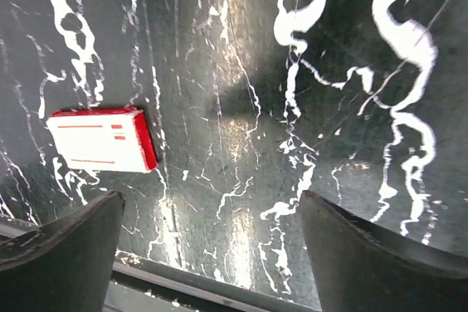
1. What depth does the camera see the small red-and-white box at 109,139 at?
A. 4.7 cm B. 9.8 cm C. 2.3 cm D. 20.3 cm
D. 20.3 cm
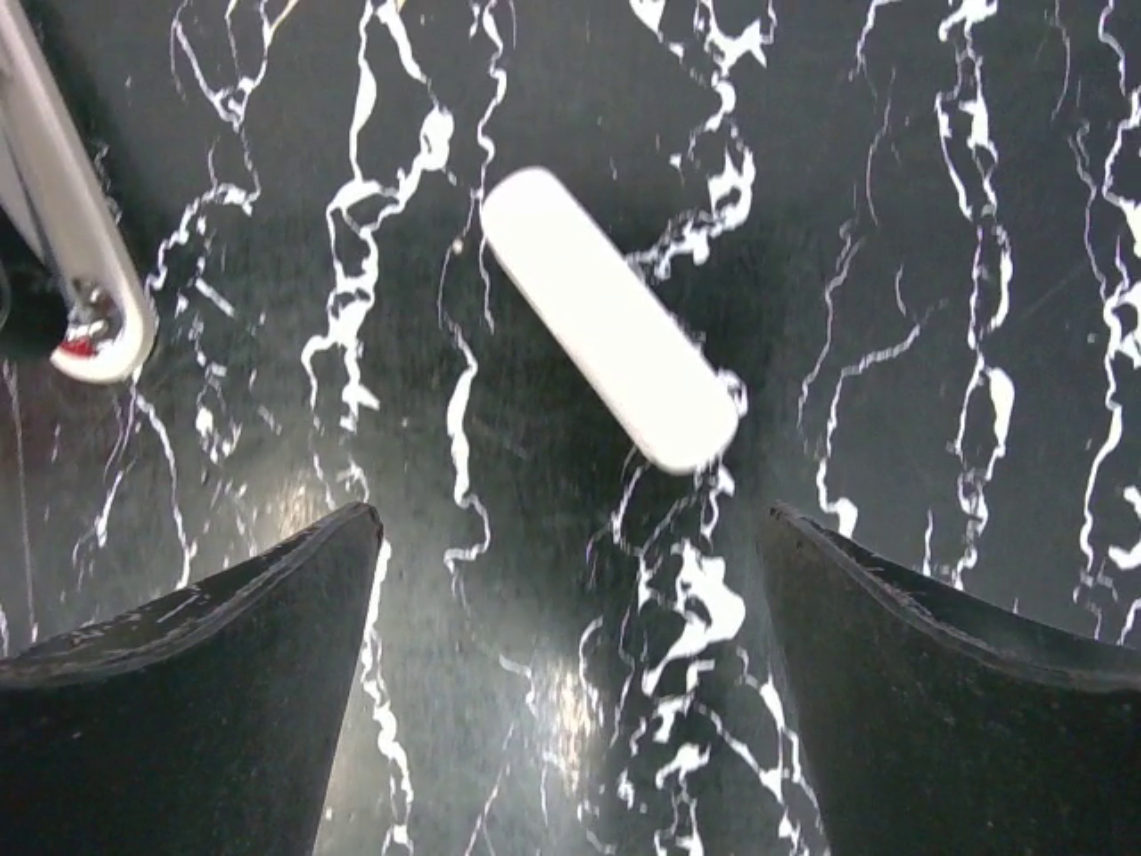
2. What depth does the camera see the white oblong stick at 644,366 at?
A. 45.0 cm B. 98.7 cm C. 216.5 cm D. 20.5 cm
D. 20.5 cm
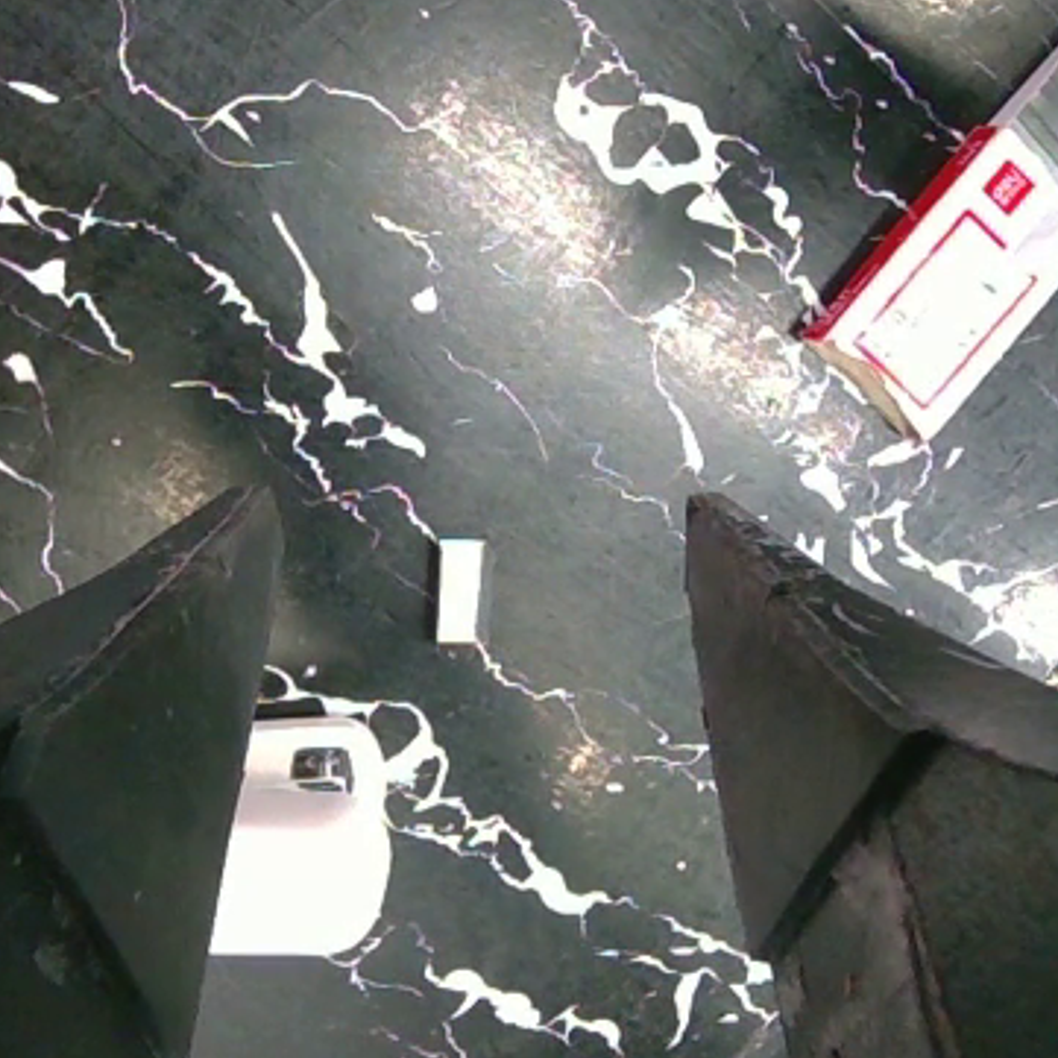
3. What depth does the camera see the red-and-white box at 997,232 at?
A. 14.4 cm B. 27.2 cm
B. 27.2 cm
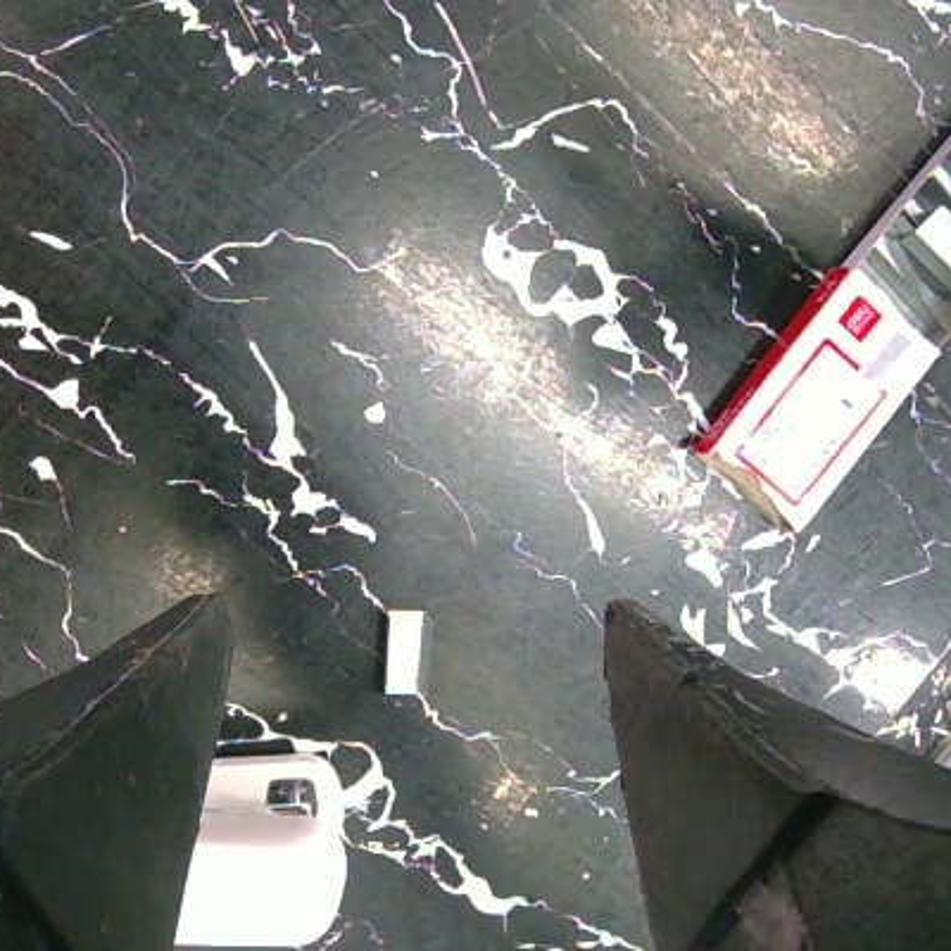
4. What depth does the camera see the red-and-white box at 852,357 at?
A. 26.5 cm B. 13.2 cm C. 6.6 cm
A. 26.5 cm
